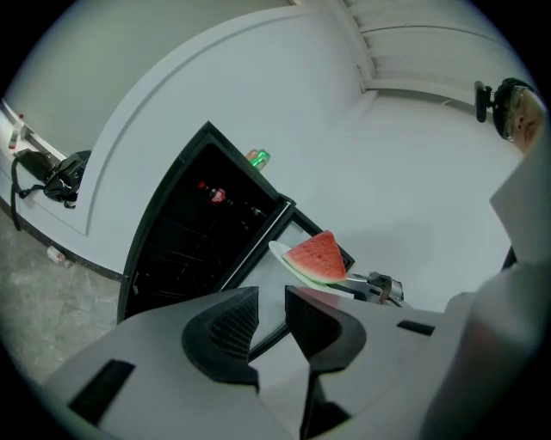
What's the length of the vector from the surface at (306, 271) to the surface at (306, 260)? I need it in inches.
0.6 in

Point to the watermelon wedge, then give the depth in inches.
(316, 255), 6.5 in

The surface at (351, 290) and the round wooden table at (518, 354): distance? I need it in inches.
Can't see any round wooden table

